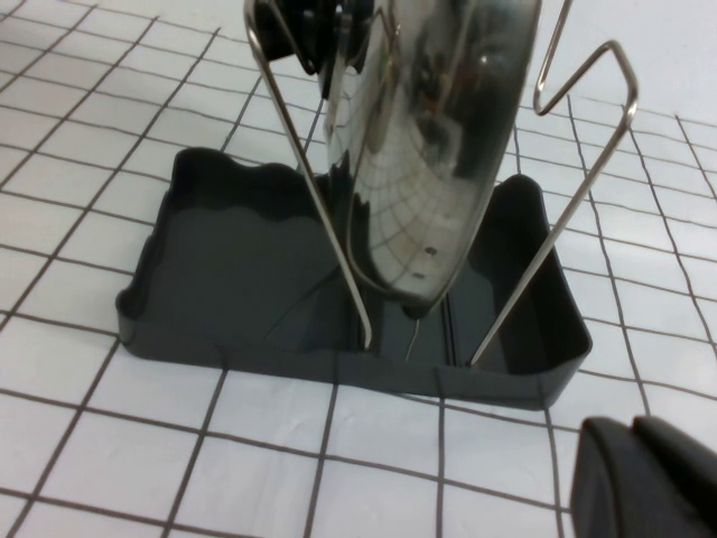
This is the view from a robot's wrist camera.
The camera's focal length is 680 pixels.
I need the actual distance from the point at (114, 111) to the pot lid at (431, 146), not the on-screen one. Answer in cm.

Just about 31.3 cm.

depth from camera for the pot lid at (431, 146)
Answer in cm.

18.6 cm.

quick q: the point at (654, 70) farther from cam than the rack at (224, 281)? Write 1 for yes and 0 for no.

1

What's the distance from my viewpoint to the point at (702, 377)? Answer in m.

Approximately 0.356 m.

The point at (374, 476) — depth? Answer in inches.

Depth: 10.7 in.

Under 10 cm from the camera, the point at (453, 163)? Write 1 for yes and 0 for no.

0

